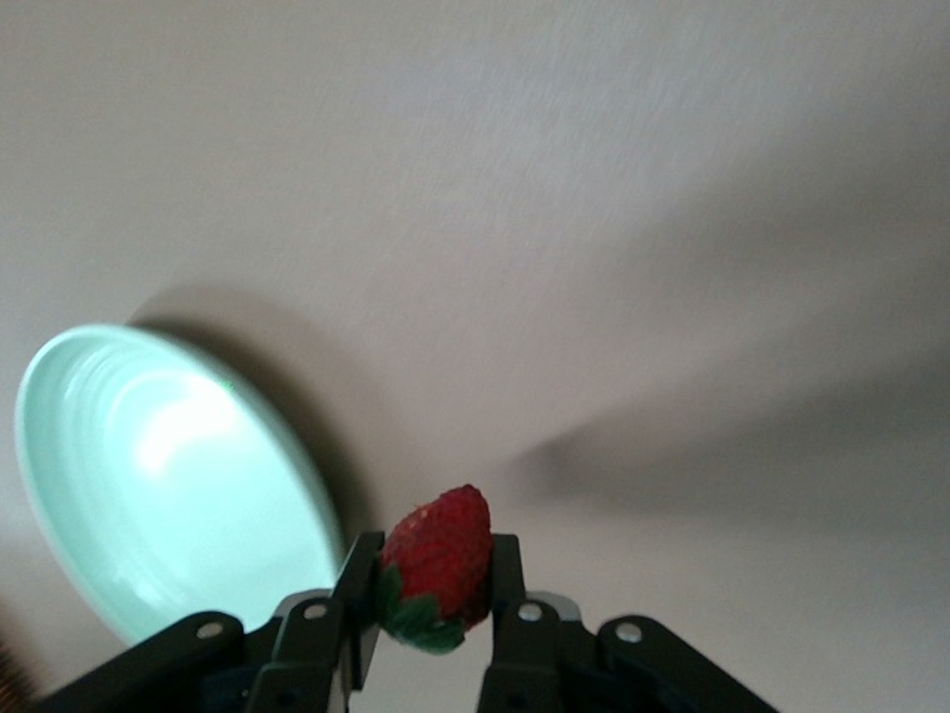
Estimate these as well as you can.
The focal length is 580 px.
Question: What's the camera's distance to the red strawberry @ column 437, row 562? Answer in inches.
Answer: 5 in

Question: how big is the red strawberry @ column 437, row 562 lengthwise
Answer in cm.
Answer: 4 cm

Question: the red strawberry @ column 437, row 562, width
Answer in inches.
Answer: 1 in

